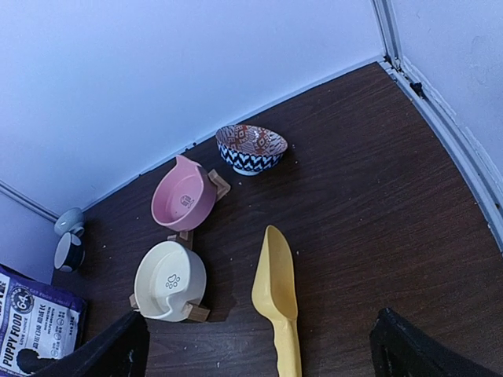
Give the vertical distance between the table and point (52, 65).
Its height is 35.9 centimetres.
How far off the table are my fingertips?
The drop is 23.0 centimetres.
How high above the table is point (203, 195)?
Its height is 5.0 centimetres.
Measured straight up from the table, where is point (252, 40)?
Its height is 13.7 centimetres.
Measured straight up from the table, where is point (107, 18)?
It's 33.8 centimetres up.
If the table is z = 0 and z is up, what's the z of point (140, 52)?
Its height is 24.1 centimetres.
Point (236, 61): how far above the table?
It's 11.1 centimetres up.
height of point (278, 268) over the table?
Its height is 4.0 centimetres.
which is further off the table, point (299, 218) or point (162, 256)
Point (162, 256) is higher.
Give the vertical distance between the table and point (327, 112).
It's 0.0 centimetres up.
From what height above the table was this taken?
The camera is at 32.5 centimetres.
